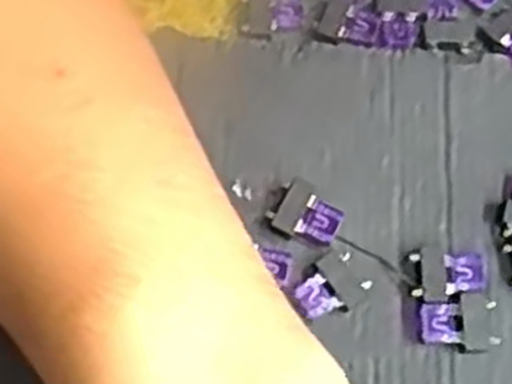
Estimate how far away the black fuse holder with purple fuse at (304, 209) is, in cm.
27.7
